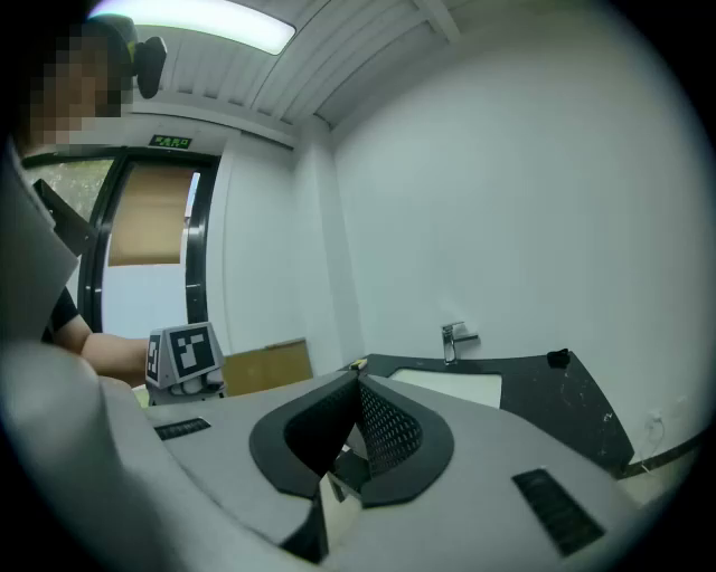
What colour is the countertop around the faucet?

Black or dark grey

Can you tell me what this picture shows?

A wide fisheye view past a grey gripper with black jaws shows a dark countertop with a basin and a metal faucet against a plain wall, with a person at the left.

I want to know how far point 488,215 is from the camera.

60.9 centimetres

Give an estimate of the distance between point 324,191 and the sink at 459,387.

138.7 centimetres

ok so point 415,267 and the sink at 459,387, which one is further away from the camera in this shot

Point 415,267

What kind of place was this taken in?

It's an indoor room with plain walls, a lit ceiling and a dark-framed glass door or window.

